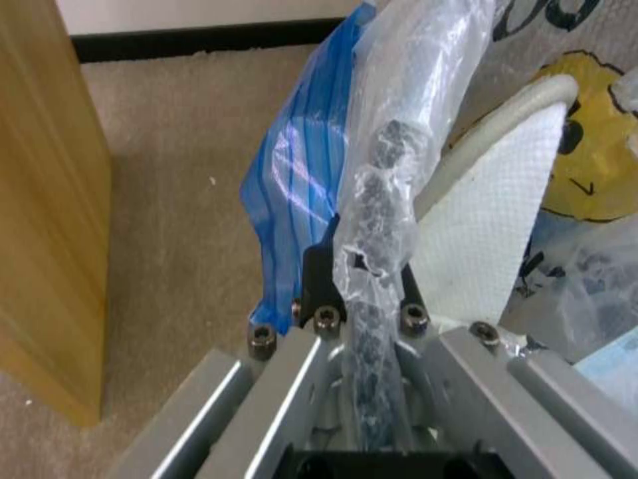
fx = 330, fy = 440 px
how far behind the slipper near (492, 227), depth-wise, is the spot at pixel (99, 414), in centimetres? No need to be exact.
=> 26 centimetres
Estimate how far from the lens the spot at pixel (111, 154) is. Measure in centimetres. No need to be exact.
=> 60 centimetres
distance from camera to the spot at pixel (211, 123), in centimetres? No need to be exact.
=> 68 centimetres
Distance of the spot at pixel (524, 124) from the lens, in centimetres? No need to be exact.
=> 14 centimetres
